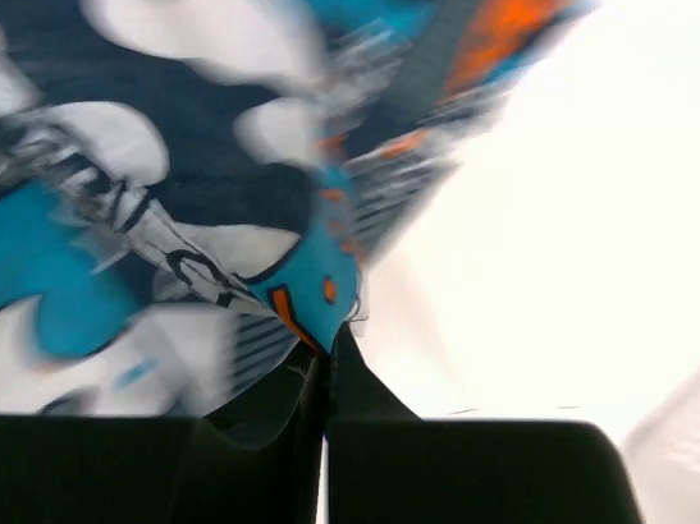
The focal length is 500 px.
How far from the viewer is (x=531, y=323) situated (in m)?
0.29

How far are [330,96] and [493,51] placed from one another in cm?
8.1

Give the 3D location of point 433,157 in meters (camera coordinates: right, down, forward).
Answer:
(0.038, -0.048, 0.230)

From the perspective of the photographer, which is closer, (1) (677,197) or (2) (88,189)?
(2) (88,189)

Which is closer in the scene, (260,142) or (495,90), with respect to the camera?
(260,142)

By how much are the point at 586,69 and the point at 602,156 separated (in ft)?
0.16

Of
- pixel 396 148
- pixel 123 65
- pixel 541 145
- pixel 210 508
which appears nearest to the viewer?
pixel 210 508

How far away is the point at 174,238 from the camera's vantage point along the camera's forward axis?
0.639 ft

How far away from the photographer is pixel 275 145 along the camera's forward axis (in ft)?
0.67

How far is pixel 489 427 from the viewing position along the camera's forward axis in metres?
0.03

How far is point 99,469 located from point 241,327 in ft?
0.61

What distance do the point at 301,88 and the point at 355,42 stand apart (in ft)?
0.09

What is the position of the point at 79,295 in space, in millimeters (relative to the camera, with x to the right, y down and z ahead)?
(-102, 13, 189)

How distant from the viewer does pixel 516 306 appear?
278mm

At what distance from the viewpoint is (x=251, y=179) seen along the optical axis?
0.20 metres

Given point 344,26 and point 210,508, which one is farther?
point 344,26

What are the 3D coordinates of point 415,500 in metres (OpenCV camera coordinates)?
(0.004, 0.015, 0.030)

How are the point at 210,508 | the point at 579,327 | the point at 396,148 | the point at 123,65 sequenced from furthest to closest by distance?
the point at 579,327 → the point at 396,148 → the point at 123,65 → the point at 210,508

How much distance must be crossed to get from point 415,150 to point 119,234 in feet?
0.42

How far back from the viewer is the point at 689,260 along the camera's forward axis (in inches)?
13.01

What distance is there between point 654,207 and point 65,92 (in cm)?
31.2

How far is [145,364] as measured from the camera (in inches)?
8.07

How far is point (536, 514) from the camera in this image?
3.0 centimetres
